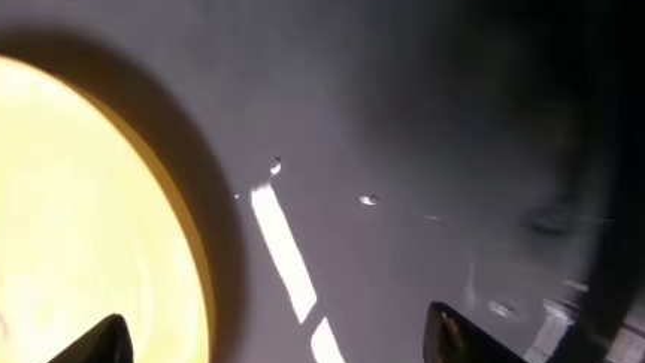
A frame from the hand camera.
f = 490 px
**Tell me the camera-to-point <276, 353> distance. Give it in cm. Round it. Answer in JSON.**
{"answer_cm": 18}

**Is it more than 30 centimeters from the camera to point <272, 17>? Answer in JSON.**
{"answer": false}

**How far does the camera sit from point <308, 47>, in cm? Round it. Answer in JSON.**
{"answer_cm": 15}

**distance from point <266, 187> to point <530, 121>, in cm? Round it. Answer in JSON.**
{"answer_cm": 8}

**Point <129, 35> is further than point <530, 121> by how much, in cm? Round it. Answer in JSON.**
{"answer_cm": 3}

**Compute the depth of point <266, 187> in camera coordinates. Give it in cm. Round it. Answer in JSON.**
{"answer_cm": 17}

